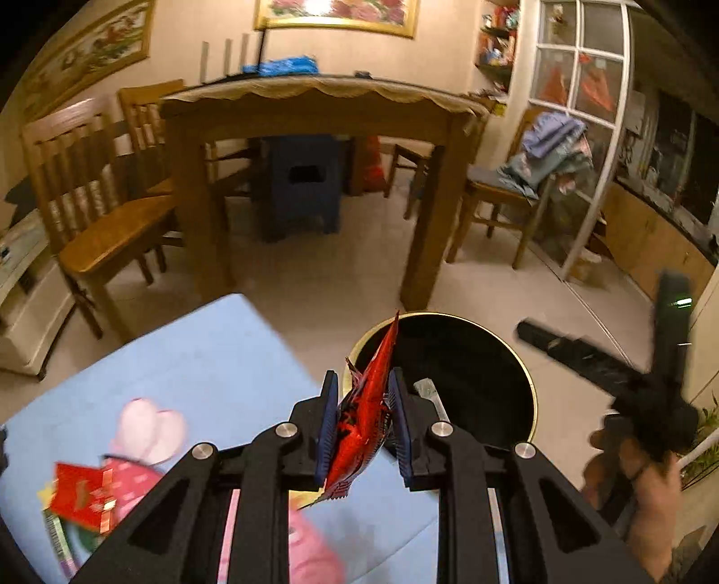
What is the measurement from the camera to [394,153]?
5.458ft

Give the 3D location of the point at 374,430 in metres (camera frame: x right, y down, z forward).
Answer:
(0.005, 0.046, 0.098)

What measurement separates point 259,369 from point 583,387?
115.0 centimetres

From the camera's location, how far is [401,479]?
0.607ft

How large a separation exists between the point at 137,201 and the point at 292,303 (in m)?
0.739

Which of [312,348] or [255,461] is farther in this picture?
[312,348]

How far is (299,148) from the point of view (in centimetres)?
109.8

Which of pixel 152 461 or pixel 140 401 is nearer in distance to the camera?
pixel 152 461

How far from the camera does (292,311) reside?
1003 mm

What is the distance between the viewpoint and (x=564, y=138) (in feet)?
2.669

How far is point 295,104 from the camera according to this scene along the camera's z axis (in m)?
0.486

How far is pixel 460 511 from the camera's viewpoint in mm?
44

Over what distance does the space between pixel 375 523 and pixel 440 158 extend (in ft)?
2.608

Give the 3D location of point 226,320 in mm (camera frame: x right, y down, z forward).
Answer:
(-154, 13, 287)

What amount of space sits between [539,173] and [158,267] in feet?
6.232

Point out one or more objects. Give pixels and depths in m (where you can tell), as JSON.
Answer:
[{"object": "red wrapper", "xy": [366, 413], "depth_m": 0.096}, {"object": "bin", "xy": [525, 379], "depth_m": 0.312}, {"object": "red pack", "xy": [83, 497]}]

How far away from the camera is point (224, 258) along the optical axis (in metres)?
0.809

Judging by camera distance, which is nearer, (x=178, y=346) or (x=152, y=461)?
(x=152, y=461)
